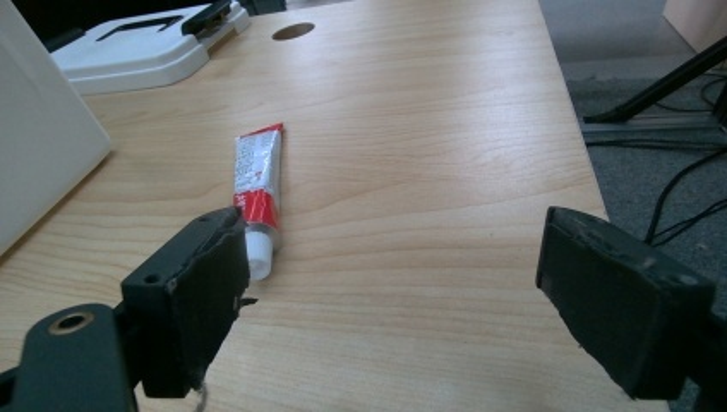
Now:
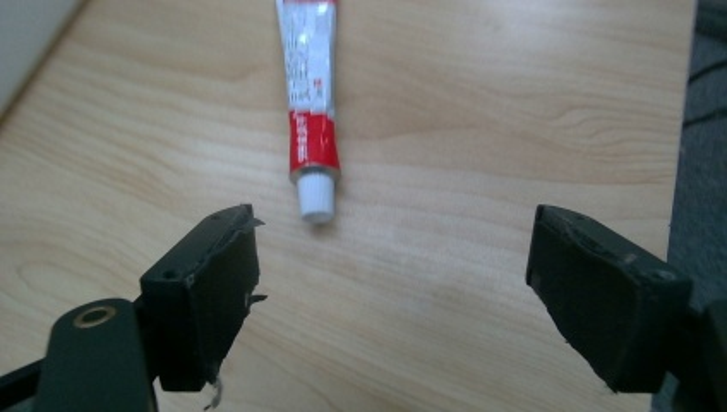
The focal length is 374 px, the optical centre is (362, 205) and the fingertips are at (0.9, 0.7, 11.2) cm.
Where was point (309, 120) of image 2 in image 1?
[249, 195]
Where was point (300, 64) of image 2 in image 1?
[247, 166]
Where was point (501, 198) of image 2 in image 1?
[435, 227]
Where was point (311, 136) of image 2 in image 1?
[249, 205]
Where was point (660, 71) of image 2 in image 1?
[552, 113]
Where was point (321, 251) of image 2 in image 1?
[264, 308]
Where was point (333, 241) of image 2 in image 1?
[276, 297]
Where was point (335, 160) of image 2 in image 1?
[274, 222]
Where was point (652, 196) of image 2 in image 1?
[578, 194]
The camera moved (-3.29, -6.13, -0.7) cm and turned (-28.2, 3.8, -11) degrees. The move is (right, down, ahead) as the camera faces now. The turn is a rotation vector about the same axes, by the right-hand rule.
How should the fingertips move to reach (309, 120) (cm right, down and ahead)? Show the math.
Same point in image 1: (249, 195)
Lens distortion: small
Without the rotation = (249, 195) rotated by (28.2, -3.8, 11) degrees = (224, -41)
Shift in y = -41 − 120 = -161 px
Pixels from centre = -41 − 205 = -246 px
Depth = (focal length × move down − pixels from centre × move ahead) ÷ shift = (374 × (-6.13) − (-246) × (-0.7)) ÷ (-161) = (-2292.62 − 172.2) ÷ (-161) = -2464.82 ÷ (-161) = 15.3 cm
Right of the camera = (x − centre x) × depth ÷ focal length = (309 − 362) × 15.3 ÷ 374 = -2.2 cm
Down from the camera = (y − centre y) × depth ÷ focal length = (120 − 205) × 15.3 ÷ 374 = -3.5 cm
Offset = (right, down, depth) − fingertips = (-2.2, -3.5, 15.3) − (0.9, 0.7, 11.2) = (-3.1, -4.2, 4.1) cm
Would closing now pinch that exact spot? no
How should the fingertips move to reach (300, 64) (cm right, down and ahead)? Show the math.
Same point in image 1: (247, 166)
Lens distortion: small
Without the rotation = (247, 166) rotated by (28.2, -3.8, 11) degrees = (222, -84)
Shift in y = -84 − 64 = -148 px
Pixels from centre = -84 − 205 = -289 px
Depth = (focal length × move down − pixels from centre × move ahead) ÷ shift = (374 × (-6.13) − (-289) × (-0.7)) ÷ (-148) = (-2292.62 − 202.3) ÷ (-148) = -2494.92 ÷ (-148) = 16.9 cm
Right of the camera = (x − centre x) × depth ÷ focal length = (300 − 362) × 16.9 ÷ 374 = -2.8 cm
Down from the camera = (y − centre y) × depth ÷ focal length = (64 − 205) × 16.9 ÷ 374 = -6.4 cm
Offset = (right, down, depth) − fingertips = (-2.8, -6.4, 16.9) − (0.9, 0.7, 11.2) = (-3.7, -7.1, 5.7) cm
Would closing now pinch that exact spot? no
